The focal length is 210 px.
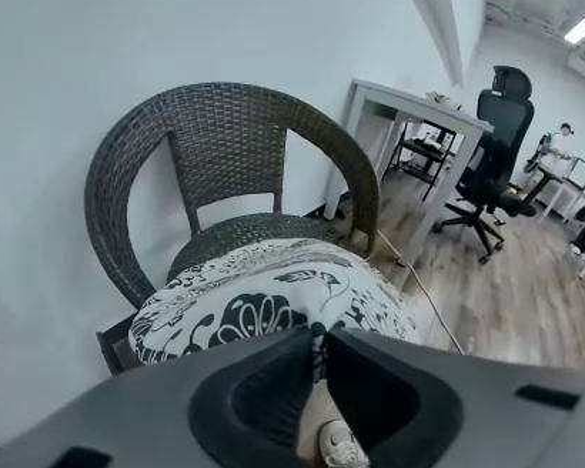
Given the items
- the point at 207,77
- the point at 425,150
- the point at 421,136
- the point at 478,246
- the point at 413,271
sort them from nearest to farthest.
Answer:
1. the point at 207,77
2. the point at 413,271
3. the point at 478,246
4. the point at 425,150
5. the point at 421,136

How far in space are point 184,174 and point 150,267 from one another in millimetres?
313

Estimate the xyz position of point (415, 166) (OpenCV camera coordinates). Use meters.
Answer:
(1.405, -0.773, 2.148)

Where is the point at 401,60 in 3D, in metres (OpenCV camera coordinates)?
(0.659, -1.083, 0.997)

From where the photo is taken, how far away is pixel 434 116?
0.662m

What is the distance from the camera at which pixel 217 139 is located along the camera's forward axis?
0.451 meters

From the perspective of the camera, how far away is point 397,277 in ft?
3.225

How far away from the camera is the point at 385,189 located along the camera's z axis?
173.4cm

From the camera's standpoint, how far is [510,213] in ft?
3.242

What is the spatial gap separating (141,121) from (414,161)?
263.2 centimetres

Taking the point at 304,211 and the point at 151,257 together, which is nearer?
the point at 151,257

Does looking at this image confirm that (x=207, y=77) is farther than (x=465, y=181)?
No

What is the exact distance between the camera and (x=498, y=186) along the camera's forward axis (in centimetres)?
95.6

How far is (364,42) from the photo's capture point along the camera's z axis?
0.685 meters

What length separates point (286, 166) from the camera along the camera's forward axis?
801mm

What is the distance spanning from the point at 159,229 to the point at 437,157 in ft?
6.574

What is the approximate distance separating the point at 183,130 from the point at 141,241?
0.305m

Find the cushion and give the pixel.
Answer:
(270, 303)
